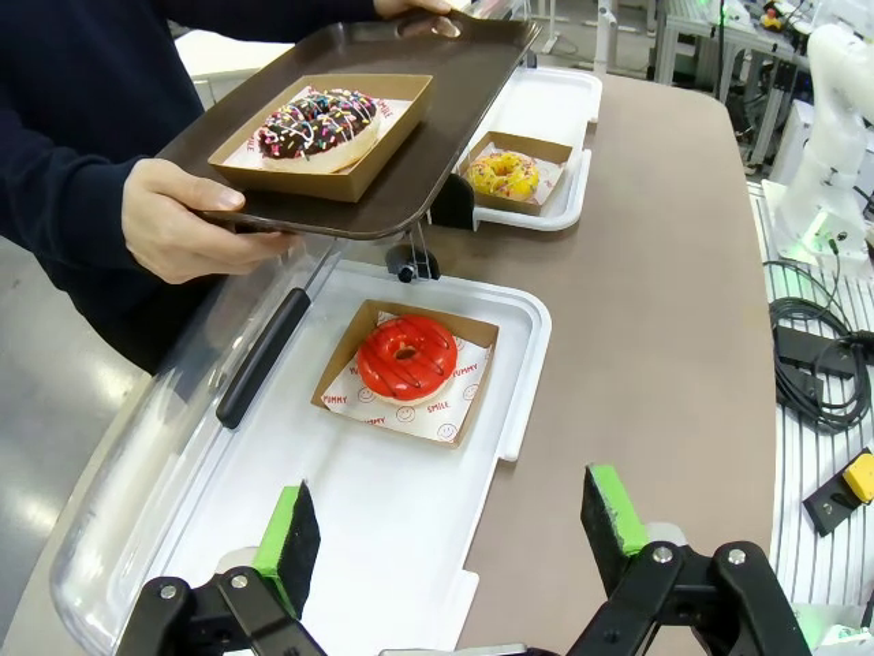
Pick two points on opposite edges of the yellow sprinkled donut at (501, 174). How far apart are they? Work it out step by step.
Actual size ≈ 9.3 cm
Edge pixels: (470, 167), (539, 181)
Size in the image = √((539 - 470)² + (181 - 167)²) = 70 px
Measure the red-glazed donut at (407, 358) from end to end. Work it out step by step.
Actual size ≈ 9.0 cm
Edge pixels: (378, 394), (437, 322)
Size in the image = √((437 - 378)² + (394 - 322)²) = 93 px
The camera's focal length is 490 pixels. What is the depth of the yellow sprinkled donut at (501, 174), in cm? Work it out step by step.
Depth = focal length × actual size / size in the image = 490 × 9.3 / 70 = 65.1 cm
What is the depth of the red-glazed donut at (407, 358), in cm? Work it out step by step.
Depth = focal length × actual size / size in the image = 490 × 9.0 / 93 = 47.4 cm
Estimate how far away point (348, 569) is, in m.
0.367
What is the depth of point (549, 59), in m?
2.610
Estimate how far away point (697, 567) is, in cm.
8.8
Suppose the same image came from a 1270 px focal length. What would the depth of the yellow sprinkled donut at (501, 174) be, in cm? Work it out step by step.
Depth = focal length × actual size / size in the image = 1270 × 9.3 / 70 = 168.7 cm
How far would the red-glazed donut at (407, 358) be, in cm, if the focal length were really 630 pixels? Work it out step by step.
Depth = focal length × actual size / size in the image = 630 × 9.0 / 93 = 61.0 cm
